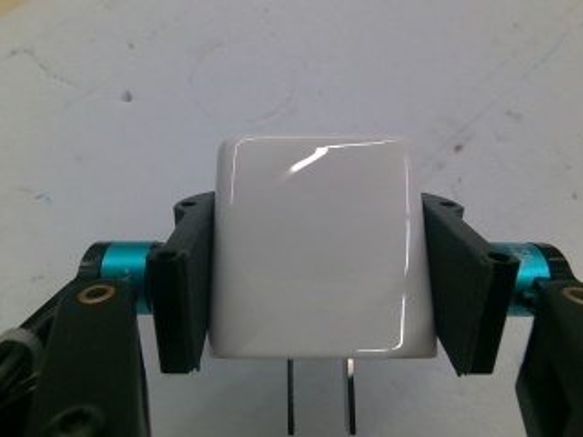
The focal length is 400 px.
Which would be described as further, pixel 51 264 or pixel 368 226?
pixel 51 264

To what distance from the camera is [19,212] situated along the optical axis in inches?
6.21

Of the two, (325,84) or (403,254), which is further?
(325,84)

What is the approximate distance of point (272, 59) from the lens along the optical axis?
18.9cm

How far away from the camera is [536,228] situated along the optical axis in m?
0.156

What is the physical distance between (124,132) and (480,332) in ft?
0.524

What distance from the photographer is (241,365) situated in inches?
5.35

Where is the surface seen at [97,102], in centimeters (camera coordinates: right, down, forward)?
(-9.0, -5.3, 17.9)

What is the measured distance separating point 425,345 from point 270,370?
6.7 cm

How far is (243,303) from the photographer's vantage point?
84 mm

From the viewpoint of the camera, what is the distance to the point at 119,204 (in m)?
0.159

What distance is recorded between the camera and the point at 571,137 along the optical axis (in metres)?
0.172

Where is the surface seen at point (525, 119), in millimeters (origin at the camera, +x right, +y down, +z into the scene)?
(103, -44, 176)

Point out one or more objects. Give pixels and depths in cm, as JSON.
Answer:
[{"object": "glossy white plug adapter", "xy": [314, 246], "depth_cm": 8.2}]

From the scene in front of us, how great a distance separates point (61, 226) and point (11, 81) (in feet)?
0.282

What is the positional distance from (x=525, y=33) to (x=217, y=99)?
0.502ft

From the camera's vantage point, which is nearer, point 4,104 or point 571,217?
point 571,217

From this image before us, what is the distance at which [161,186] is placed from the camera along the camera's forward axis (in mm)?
162
